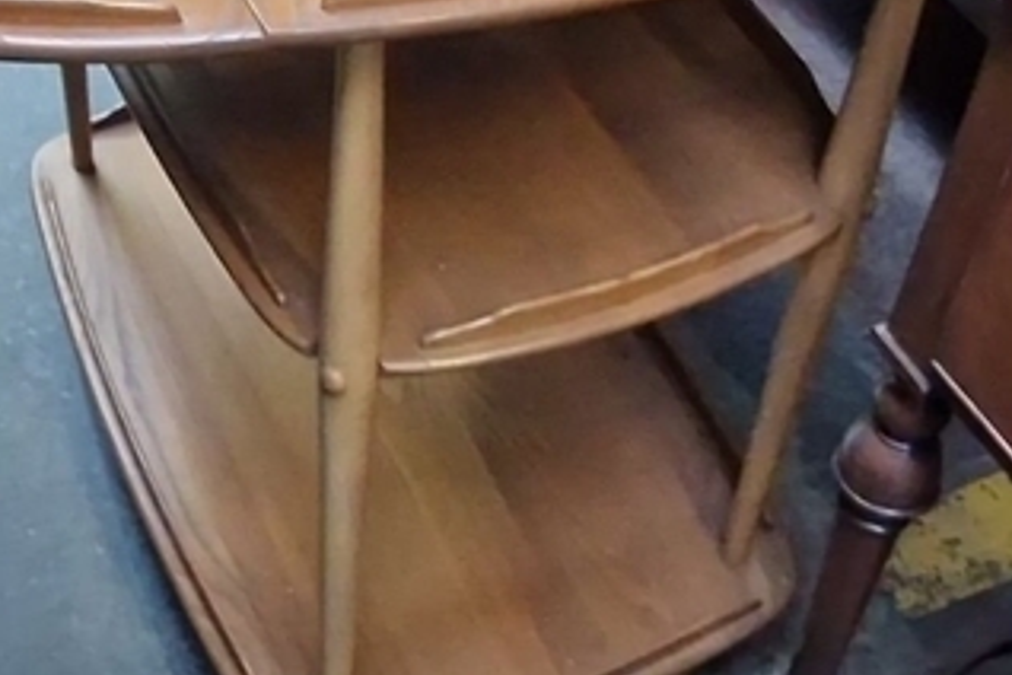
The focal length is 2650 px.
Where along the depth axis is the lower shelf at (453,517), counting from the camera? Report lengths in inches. 75.6 inches.
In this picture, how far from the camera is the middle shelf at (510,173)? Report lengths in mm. 1639 millimetres.
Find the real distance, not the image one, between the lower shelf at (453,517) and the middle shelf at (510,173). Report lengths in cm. 38.5 centimetres.
